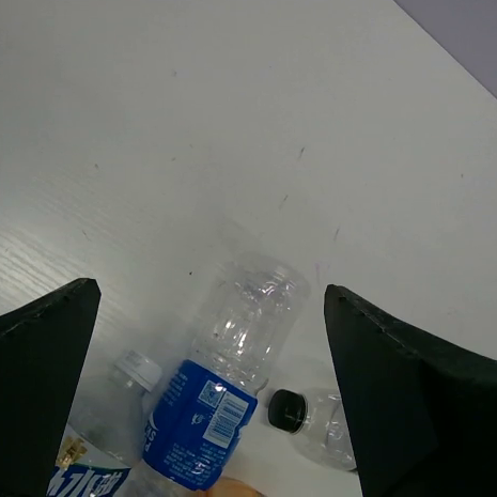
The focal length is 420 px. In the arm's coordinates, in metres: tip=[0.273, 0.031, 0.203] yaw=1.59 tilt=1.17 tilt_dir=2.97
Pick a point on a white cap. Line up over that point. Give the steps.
White cap: at (134, 363)
Going straight down, the gripper lands at: (117, 320)
Gap right in the picture: about 0.005 m
Gap up in the picture: about -0.030 m
Picture right, in the arm's axes = (cos(yaw), sin(yaw)) = (cos(1.59), sin(1.59)) = (-0.019, 1.000)
Picture up, in the arm's axes = (-sin(yaw), cos(yaw)) = (-1.000, -0.019)
Move = gap right * picture right + gap up * picture up = 0.005 * (-0.019, 1.000) + (-0.030) * (-1.000, -0.019) = (0.030, 0.006) m
New position = tip + move = (0.273, 0.031) + (0.030, 0.006) = (0.303, 0.037) m
Distance to move = sqrt(0.030^2 + 0.006^2) = 0.031 m
Lined up before moving (within 0.02 m)? 0.031 >= 0.02, so no
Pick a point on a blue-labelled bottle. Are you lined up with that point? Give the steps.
Blue-labelled bottle: at (196, 422)
Going straight down, the gripper lands at: (117, 320)
Gap right in the picture: about 0.045 m
Gap up in the picture: about -0.067 m
Picture right, in the arm's axes = (cos(yaw), sin(yaw)) = (cos(1.59), sin(1.59)) = (-0.019, 1.000)
Picture up, in the arm's axes = (-sin(yaw), cos(yaw)) = (-1.000, -0.019)
Move = gap right * picture right + gap up * picture up = 0.045 * (-0.019, 1.000) + (-0.067) * (-1.000, -0.019) = (0.066, 0.046) m
New position = tip + move = (0.273, 0.031) + (0.066, 0.046) = (0.339, 0.077) m
Distance to move = sqrt(0.066^2 + 0.046^2) = 0.080 m
Lined up (within 0.02 m)? 0.080 >= 0.02, so no
